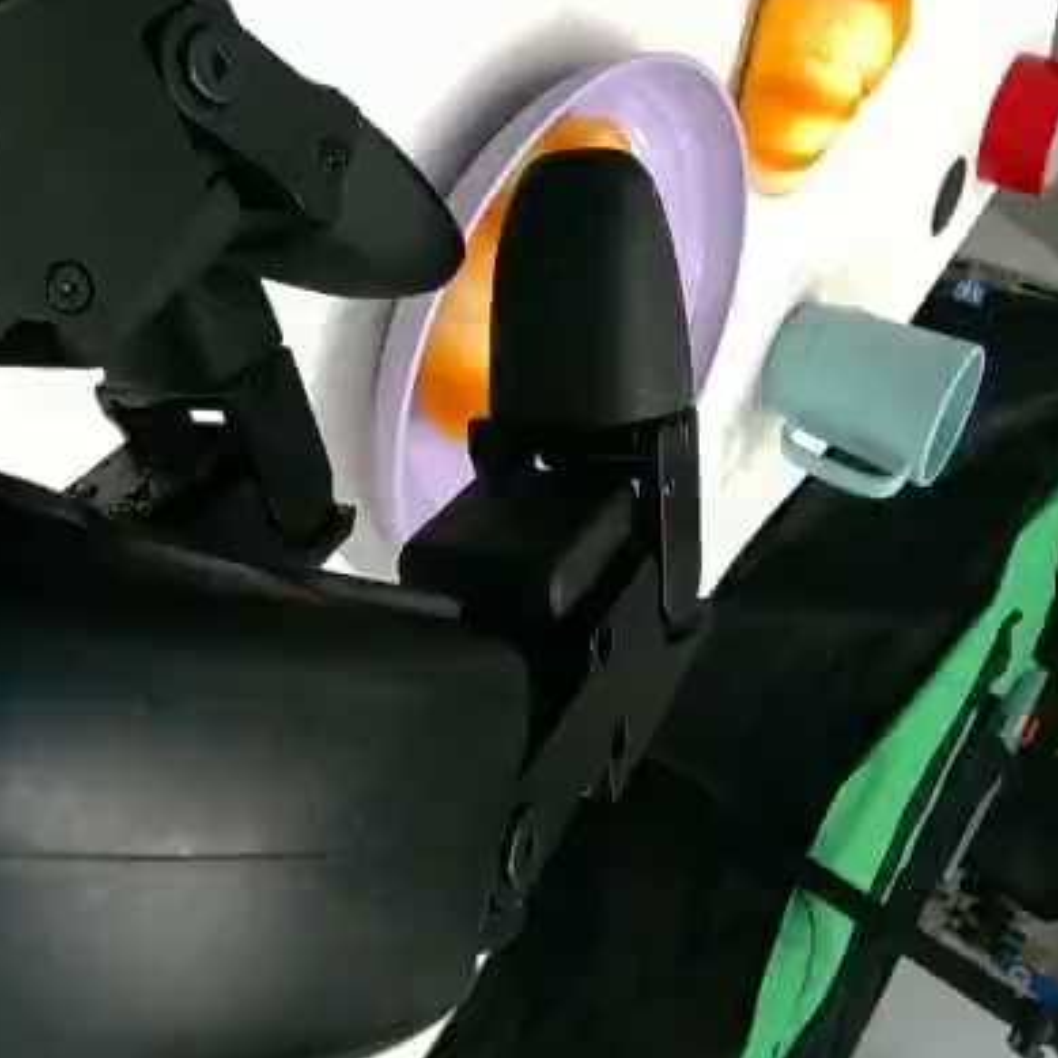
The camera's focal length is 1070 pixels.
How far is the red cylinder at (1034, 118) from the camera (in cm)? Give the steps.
Actual size ≈ 9.7 cm
Opposite edges: (1011, 190), (1054, 59)
Size in the image = √((1054 - 1011)² + (190 - 59)²) = 138 px
Depth = focal length · actual size / size in the image = 1070 · 9.7 / 138 = 75.2 cm
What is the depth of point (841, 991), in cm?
103.5
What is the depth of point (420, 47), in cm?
27.2
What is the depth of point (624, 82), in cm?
33.2
